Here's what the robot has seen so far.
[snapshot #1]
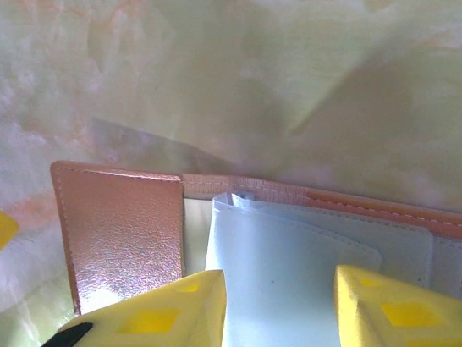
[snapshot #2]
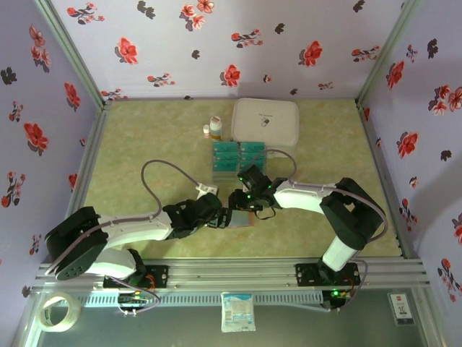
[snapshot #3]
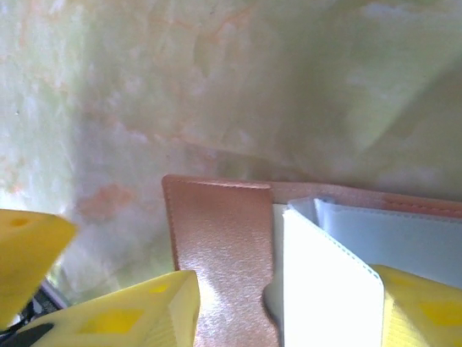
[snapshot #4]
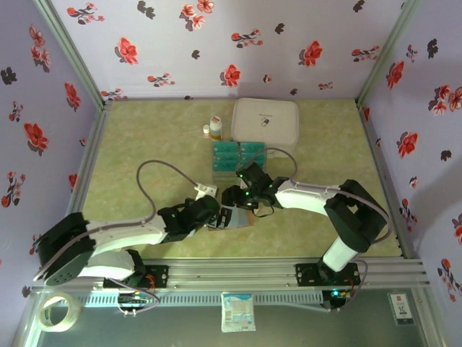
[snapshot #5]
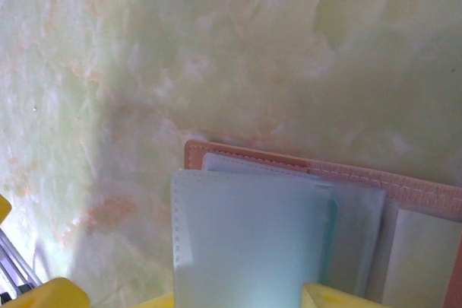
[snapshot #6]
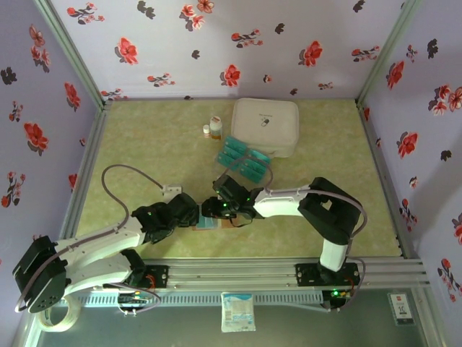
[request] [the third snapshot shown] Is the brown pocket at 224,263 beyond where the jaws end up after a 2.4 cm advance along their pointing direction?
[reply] Yes
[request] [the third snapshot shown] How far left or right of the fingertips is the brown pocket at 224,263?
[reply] Close to 2.4 cm to the left.
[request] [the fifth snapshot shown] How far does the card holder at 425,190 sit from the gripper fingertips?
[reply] The gap is 6.0 cm.
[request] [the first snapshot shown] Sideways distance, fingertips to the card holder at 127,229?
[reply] Around 6.1 cm to the left.
